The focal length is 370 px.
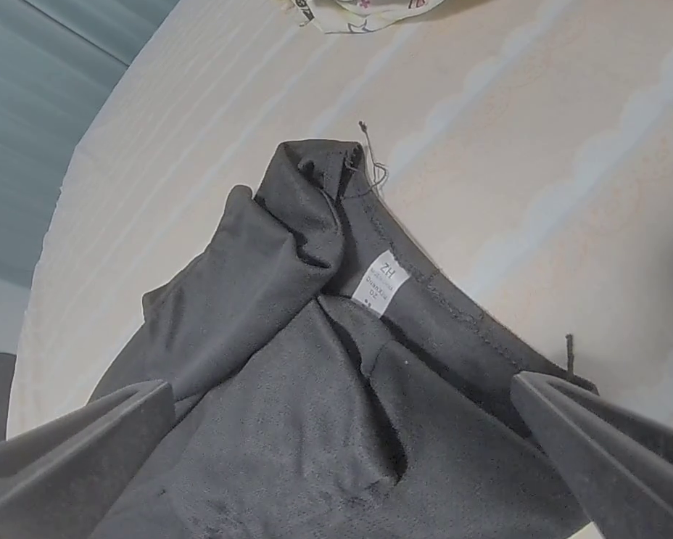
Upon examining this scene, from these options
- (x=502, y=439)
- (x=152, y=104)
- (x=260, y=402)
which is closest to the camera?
(x=502, y=439)

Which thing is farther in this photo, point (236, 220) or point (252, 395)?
point (236, 220)

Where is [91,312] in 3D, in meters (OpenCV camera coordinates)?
(-0.315, 0.065, 0.437)

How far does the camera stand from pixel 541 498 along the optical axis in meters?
0.101

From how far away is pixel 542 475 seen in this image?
0.104 metres

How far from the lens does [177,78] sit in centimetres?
53.6

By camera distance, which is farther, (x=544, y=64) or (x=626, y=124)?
(x=544, y=64)

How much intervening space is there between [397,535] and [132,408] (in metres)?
0.102

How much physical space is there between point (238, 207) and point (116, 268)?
27.3 centimetres

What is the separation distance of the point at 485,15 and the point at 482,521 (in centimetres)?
23.8

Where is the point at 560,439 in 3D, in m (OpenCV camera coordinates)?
(0.049, 0.040, 0.075)

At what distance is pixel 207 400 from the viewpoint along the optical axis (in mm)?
220

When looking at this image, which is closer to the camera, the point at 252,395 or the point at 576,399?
the point at 576,399

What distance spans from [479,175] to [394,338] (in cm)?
8.0

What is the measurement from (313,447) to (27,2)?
1.740 meters

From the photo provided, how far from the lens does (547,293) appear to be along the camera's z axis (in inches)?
5.04

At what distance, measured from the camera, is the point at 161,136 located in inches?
18.45

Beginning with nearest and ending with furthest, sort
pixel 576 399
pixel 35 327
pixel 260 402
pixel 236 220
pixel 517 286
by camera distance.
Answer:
pixel 576 399, pixel 517 286, pixel 260 402, pixel 236 220, pixel 35 327

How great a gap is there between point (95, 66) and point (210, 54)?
123.2 centimetres

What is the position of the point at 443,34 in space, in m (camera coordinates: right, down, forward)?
(0.066, -0.138, 0.192)

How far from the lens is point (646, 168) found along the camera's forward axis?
11.1 cm

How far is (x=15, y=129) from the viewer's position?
127.7cm

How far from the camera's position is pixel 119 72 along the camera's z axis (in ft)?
4.244
